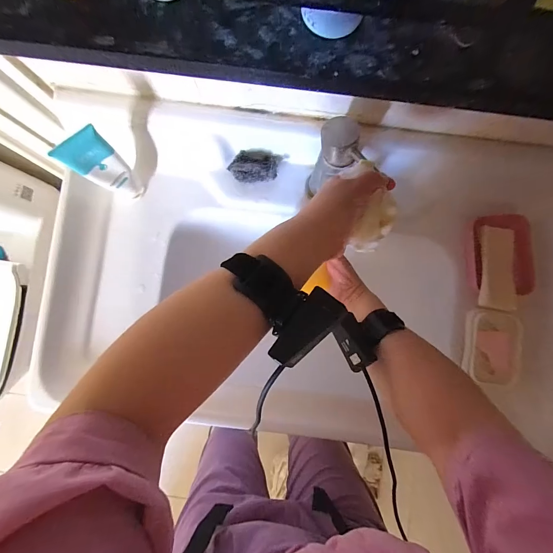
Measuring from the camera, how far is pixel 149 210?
51.9cm

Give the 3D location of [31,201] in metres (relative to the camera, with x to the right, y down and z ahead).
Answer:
(-0.624, -0.190, 0.782)

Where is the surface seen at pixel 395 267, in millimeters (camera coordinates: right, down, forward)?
(229, -18, 593)

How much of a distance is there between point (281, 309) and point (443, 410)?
0.668 ft

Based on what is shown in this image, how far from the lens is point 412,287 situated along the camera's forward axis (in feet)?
1.882

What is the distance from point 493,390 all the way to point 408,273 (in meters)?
0.231

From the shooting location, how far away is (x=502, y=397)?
49.2cm

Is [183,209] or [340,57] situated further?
[183,209]

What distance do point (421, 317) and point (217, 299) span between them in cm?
45.3

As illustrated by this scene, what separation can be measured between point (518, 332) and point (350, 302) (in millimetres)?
294

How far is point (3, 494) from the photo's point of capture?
0.140 m

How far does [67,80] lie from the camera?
441 millimetres

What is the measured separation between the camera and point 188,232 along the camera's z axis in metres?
0.532

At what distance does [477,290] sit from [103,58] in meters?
0.554

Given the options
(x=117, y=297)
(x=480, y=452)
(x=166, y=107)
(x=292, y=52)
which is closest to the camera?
(x=292, y=52)

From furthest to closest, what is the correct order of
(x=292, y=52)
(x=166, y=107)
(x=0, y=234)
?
1. (x=0, y=234)
2. (x=166, y=107)
3. (x=292, y=52)

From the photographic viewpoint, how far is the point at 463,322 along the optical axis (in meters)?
0.510

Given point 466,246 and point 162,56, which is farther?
point 466,246

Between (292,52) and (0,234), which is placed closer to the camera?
(292,52)

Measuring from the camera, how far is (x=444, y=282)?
53.3cm

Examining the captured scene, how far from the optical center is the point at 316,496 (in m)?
0.521

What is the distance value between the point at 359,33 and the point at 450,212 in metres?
0.395

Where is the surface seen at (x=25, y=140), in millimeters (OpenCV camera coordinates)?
(-478, -259, 586)
